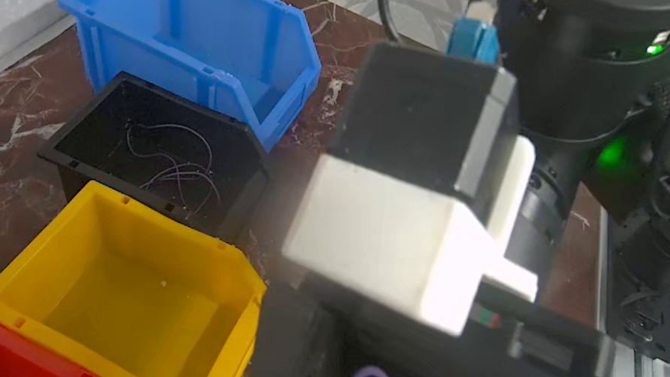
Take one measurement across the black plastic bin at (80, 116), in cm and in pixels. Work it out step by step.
True size ≈ 18.4 cm
Opposite edges: (66, 122), (255, 202)
Size in the image = √((255 - 66)² + (202 - 122)²) = 205 px
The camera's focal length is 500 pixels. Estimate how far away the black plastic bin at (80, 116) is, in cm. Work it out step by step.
Distance = focal length · true size / size in the image = 500 · 18.4 / 205 = 44.9 cm
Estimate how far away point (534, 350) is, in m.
0.14
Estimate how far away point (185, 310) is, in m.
0.45
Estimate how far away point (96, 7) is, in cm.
54.1
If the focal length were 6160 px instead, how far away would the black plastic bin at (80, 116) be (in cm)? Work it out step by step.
Distance = focal length · true size / size in the image = 6160 · 18.4 / 205 = 552.9 cm
